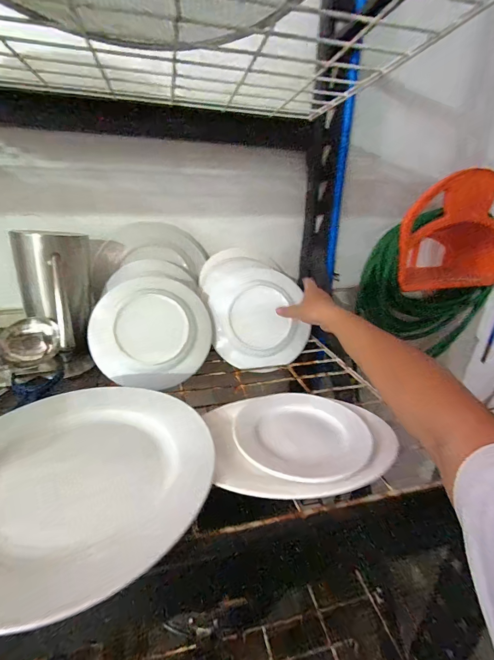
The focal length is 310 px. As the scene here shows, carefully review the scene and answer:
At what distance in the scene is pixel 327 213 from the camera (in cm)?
76.5

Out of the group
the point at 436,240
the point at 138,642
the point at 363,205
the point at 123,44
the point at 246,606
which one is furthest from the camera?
the point at 436,240

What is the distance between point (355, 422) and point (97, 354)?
40.1cm

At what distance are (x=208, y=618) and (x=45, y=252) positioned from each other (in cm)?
66.5

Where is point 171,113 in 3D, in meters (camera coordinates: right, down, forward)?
(-0.172, -0.493, 0.713)

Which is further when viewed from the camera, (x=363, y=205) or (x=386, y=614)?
(x=363, y=205)

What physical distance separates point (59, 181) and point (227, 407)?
0.663 meters

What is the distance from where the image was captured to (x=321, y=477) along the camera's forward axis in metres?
0.314

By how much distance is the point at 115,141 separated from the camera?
28.14 inches

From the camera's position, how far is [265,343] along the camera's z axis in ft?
1.941

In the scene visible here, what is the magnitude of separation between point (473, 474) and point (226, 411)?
26.8 cm

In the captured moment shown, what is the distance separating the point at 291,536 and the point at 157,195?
0.841 metres

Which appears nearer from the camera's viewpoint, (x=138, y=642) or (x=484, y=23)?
(x=138, y=642)

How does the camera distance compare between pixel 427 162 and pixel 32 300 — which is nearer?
pixel 32 300

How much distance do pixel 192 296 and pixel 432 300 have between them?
669mm

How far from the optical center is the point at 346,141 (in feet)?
2.258

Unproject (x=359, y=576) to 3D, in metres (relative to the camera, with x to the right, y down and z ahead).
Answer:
(0.200, 0.438, 0.556)

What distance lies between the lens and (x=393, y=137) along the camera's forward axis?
2.759 feet

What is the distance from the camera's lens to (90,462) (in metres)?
0.320

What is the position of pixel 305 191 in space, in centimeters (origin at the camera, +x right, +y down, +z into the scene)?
(14.2, -33.7, 75.9)

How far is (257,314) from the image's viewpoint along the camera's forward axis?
1.938ft

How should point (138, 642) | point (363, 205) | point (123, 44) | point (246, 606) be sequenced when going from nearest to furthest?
point (123, 44)
point (138, 642)
point (246, 606)
point (363, 205)

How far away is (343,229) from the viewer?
0.867 m
